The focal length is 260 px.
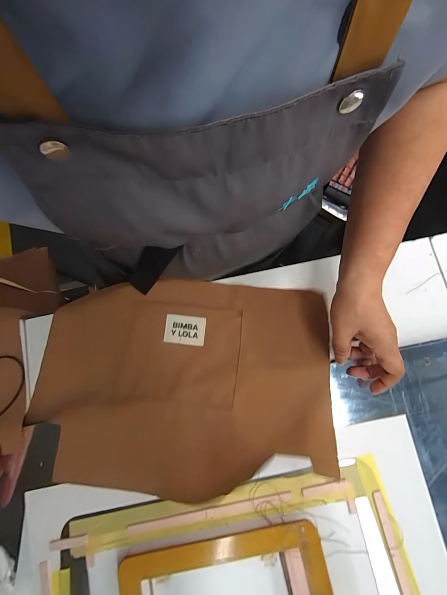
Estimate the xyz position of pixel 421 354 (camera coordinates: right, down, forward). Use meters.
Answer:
(0.269, 0.077, 0.355)

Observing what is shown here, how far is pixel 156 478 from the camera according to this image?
0.331m

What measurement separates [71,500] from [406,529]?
0.413 m

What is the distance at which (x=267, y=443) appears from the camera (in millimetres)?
310

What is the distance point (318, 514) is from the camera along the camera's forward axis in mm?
321

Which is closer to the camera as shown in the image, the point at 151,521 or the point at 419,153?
the point at 419,153

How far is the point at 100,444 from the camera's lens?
1.129 feet

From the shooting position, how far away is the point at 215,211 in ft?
0.618

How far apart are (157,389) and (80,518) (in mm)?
180

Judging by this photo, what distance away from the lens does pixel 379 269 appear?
281 mm

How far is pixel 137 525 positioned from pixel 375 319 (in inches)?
14.85

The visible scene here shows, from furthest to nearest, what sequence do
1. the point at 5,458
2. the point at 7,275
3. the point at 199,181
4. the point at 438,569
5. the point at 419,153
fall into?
the point at 7,275 > the point at 5,458 > the point at 438,569 > the point at 419,153 > the point at 199,181

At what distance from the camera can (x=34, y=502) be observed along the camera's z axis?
33.2cm

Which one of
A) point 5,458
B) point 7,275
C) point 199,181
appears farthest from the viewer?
point 7,275

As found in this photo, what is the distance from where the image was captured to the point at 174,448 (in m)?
0.338

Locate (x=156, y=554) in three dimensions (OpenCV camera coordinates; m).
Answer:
(-0.081, 0.310, 0.315)

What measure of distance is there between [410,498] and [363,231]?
0.327 m

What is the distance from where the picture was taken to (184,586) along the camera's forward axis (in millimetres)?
312

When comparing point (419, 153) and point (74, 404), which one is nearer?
point (419, 153)

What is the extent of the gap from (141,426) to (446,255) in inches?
19.99

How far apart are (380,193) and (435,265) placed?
20.0 cm

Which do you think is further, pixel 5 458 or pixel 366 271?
pixel 5 458

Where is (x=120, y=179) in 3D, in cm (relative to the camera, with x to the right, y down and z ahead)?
(-6.5, -7.5, 16.6)
